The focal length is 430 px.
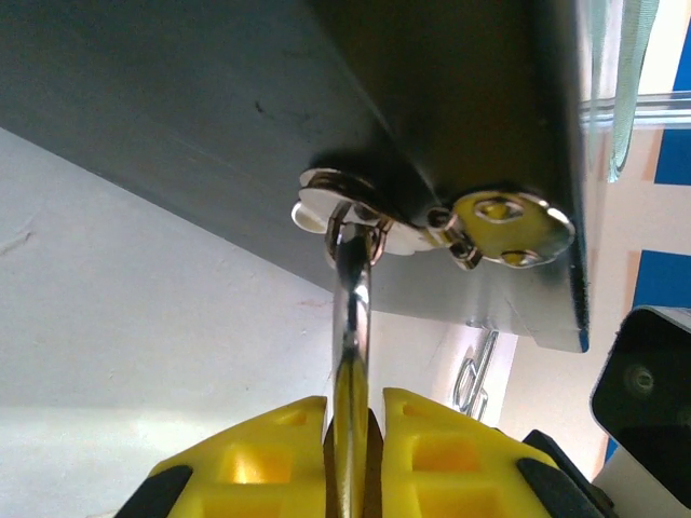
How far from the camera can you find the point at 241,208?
0.289 feet

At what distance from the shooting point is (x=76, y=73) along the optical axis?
54mm

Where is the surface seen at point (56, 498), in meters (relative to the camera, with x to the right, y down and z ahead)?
(-0.068, 0.057, 0.098)

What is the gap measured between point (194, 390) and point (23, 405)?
4.5 cm

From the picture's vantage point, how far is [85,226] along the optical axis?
0.095 metres

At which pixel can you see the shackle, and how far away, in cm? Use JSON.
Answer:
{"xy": [351, 291], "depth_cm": 6.4}

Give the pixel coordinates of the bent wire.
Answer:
[475,372]

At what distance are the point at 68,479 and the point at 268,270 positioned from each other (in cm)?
7.8

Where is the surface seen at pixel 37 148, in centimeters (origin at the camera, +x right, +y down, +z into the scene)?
(-6.2, -2.2, 8.5)

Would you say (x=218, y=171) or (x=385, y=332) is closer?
(x=218, y=171)

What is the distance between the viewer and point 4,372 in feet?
0.282

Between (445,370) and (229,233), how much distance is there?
10.21 inches

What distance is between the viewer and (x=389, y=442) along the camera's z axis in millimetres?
71

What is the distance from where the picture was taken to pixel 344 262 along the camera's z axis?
0.063m

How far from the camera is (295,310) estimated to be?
163 millimetres

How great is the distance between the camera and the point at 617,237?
0.641 metres

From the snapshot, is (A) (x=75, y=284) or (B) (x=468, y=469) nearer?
(B) (x=468, y=469)

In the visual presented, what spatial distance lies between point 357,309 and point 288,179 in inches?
0.91

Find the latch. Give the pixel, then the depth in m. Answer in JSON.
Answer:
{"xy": [346, 216], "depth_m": 0.065}

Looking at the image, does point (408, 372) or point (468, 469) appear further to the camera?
point (408, 372)
